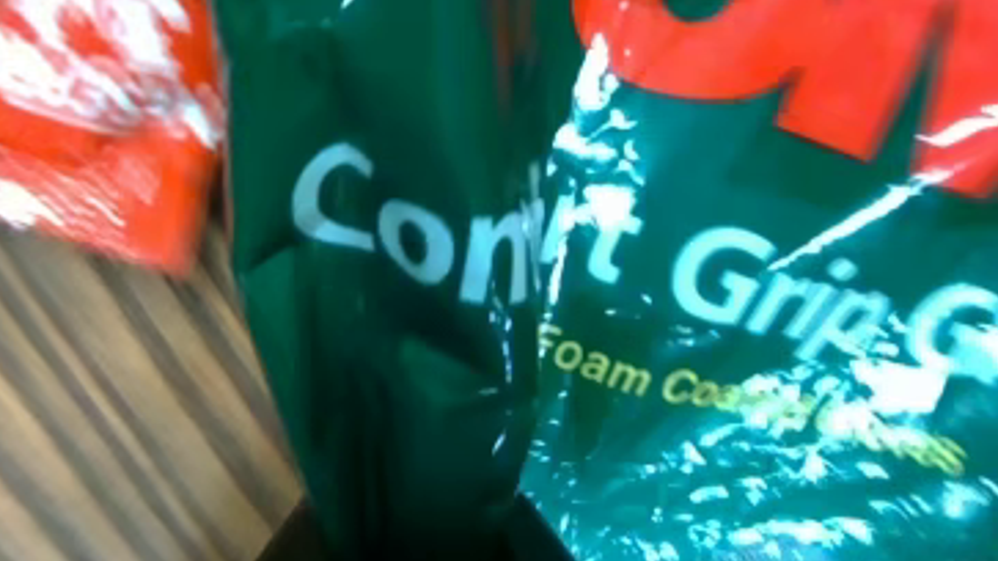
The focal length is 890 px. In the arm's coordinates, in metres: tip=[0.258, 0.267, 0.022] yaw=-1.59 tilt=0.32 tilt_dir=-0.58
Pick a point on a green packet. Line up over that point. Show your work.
Green packet: pixel (760, 17)
Where the gripper would land: (415, 533)
Gap right in the picture: about 0.052 m
Gap up in the picture: about 0.055 m
Picture right, in the arm's axes = (cos(yaw), sin(yaw)) = (cos(-1.59), sin(-1.59)) = (-0.019, -1.000)
Picture up, in the arm's axes = (-sin(yaw), cos(yaw)) = (1.000, -0.019)
Move = gap right * picture right + gap up * picture up = 0.052 * (-0.019, -1.000) + 0.055 * (1.000, -0.019) = (0.054, -0.053) m
New position = tip + move = (0.258, 0.267) + (0.054, -0.053) = (0.312, 0.214) m
Distance to move = sqrt(0.054^2 + (-0.053)^2) = 0.076 m
Lined up before the move (within 0.02 m)? 0.076 >= 0.02, so no
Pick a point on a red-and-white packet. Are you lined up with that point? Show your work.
Red-and-white packet: pixel (70, 144)
Where the gripper would land: (415, 533)
Gap right in the picture: about -0.038 m
Gap up in the picture: about 0.039 m
Picture right, in the arm's axes = (cos(yaw), sin(yaw)) = (cos(-1.59), sin(-1.59)) = (-0.019, -1.000)
Picture up, in the arm's axes = (-sin(yaw), cos(yaw)) = (1.000, -0.019)
Move = gap right * picture right + gap up * picture up = -0.038 * (-0.019, -1.000) + 0.039 * (1.000, -0.019) = (0.040, 0.037) m
New position = tip + move = (0.258, 0.267) + (0.040, 0.037) = (0.298, 0.304) m
Distance to move = sqrt(0.040^2 + 0.037^2) = 0.054 m
Lined up (within 0.02 m)? 0.054 >= 0.02, so no
